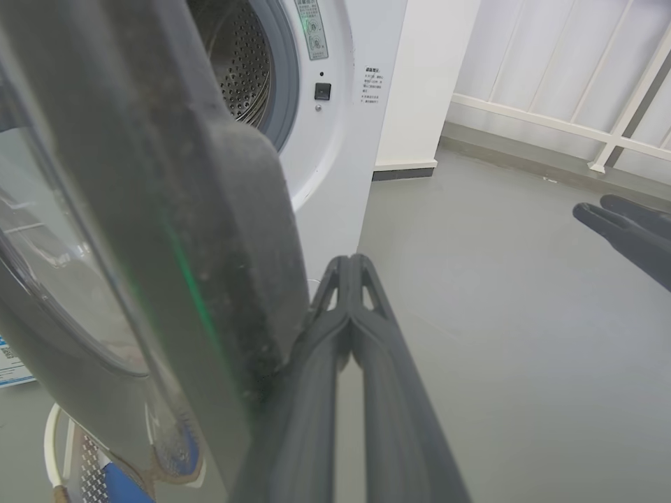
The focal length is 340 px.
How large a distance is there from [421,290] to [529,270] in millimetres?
388

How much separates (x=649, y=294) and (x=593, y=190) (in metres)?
0.722

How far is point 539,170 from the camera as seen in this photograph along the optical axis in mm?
1638

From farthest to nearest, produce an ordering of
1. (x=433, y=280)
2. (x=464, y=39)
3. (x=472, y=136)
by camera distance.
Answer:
(x=472, y=136) → (x=464, y=39) → (x=433, y=280)

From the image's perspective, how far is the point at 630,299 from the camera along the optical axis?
3.058 ft

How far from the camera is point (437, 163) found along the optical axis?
61.05 inches

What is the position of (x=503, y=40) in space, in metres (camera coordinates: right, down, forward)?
(0.826, -1.043, 1.575)

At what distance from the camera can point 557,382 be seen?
697mm

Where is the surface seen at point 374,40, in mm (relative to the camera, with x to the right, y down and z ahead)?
(50, -271, 427)

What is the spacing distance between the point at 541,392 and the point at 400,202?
29.76 inches

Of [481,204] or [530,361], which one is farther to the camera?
[481,204]

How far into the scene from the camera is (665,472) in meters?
0.558

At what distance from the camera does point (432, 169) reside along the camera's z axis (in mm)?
1409

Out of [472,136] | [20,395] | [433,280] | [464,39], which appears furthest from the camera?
[472,136]

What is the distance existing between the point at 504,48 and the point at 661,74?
2.294 ft

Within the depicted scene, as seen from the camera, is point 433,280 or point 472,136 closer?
point 433,280

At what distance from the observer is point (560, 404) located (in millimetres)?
656

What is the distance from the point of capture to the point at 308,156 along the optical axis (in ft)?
1.693

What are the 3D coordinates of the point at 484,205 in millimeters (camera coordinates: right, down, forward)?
(582, -181, 1290)

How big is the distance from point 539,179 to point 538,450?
1.351 meters

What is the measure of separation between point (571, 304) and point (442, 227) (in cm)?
44.5

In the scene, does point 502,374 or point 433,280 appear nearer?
point 502,374

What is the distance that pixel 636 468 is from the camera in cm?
56.4
